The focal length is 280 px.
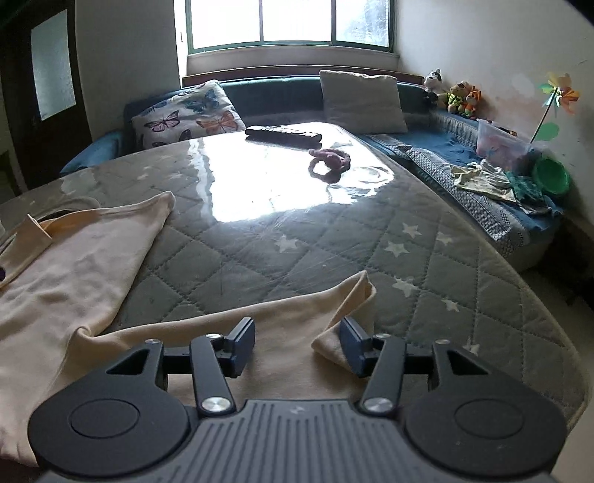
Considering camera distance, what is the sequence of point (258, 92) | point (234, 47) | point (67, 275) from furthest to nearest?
1. point (234, 47)
2. point (258, 92)
3. point (67, 275)

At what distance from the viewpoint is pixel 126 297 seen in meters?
0.21

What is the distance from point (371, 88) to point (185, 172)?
178.9 centimetres

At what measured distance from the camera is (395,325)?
188 millimetres

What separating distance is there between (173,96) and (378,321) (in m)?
1.96

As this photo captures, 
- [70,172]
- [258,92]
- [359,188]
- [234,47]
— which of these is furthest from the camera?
[234,47]

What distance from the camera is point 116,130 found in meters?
1.53

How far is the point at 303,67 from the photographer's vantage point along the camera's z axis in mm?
1973

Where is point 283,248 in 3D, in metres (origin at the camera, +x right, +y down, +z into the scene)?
(-0.012, -0.009, 0.258)

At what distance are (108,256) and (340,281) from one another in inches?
9.31

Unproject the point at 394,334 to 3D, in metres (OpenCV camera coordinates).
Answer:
(0.070, 0.054, 0.183)

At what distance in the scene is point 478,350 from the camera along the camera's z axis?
0.541 feet

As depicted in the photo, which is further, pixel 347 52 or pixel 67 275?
pixel 347 52

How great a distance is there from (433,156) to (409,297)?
1.49 metres

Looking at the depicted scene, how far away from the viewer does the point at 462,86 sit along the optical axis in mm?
1554

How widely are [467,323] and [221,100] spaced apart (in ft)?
5.79

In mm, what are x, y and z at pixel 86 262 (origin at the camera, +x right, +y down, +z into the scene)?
(-230, 5, 239)

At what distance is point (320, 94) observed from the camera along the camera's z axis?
173.2 centimetres

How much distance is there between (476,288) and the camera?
0.21 meters

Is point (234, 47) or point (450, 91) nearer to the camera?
point (450, 91)

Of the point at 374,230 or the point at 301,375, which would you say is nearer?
the point at 301,375

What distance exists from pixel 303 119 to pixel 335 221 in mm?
1793

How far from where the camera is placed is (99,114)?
58.76 inches
